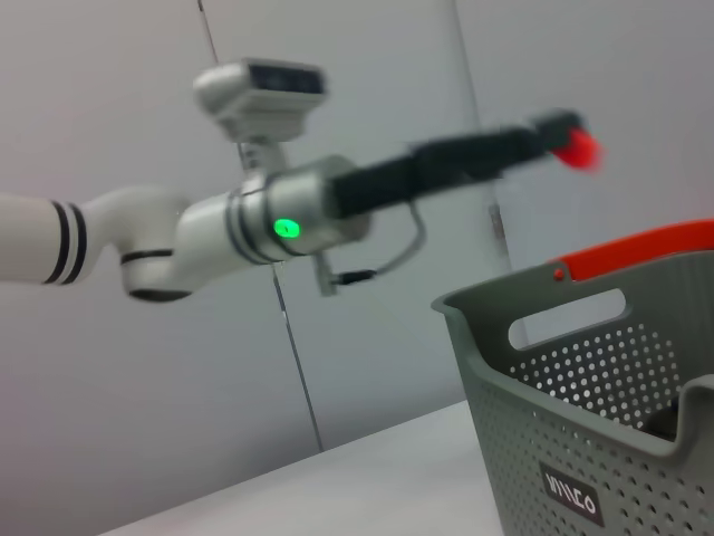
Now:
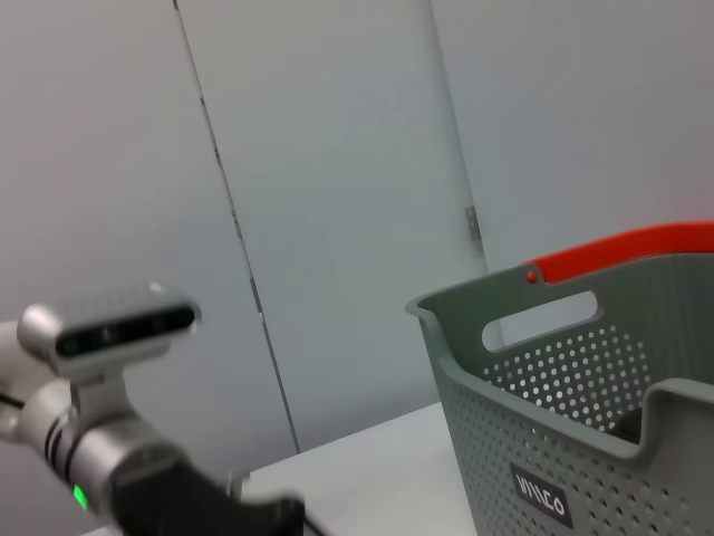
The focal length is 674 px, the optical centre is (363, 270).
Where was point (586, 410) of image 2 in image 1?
[613, 409]
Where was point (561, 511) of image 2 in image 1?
[592, 510]
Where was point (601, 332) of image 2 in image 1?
[629, 330]
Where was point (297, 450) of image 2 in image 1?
[319, 448]
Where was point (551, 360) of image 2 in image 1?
[578, 358]
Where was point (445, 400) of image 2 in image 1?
[472, 398]
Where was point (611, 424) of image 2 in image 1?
[640, 424]
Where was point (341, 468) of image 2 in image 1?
[366, 466]
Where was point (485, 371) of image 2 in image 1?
[512, 369]
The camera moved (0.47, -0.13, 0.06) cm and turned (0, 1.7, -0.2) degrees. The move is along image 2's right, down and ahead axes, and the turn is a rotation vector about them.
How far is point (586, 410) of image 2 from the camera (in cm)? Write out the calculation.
Same point in image 1: (613, 409)
Lens distortion: small
With the camera's turn undone = (613, 409) rotated by (0, -1.7, 0.2) degrees = (590, 408)
Disparity in x = 590 − 586 = 4 px, too small to triangulate
Estimated depth ≈ 57.5 cm
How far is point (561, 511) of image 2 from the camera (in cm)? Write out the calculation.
Same point in image 1: (592, 510)
Lens distortion: small
With the camera's turn undone = (592, 510) rotated by (0, -1.7, 0.2) degrees = (569, 508)
Disparity in x = 569 − 561 = 8 px, too small to triangulate
Estimated depth ≈ 36.0 cm
